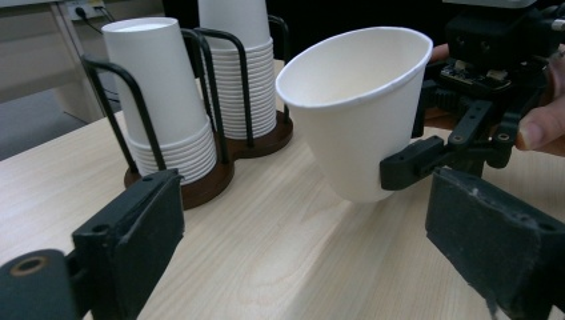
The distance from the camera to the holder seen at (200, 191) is 25.9 centimeters.
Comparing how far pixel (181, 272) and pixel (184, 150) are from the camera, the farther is pixel (184, 150).
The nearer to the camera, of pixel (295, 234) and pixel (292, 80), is pixel (292, 80).
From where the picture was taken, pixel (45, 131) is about 160.3 centimeters away.
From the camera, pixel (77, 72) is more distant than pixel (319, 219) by 112.8 centimeters.
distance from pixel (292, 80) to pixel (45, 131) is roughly 195.6 centimeters
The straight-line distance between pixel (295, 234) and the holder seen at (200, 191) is 9.3 centimeters.
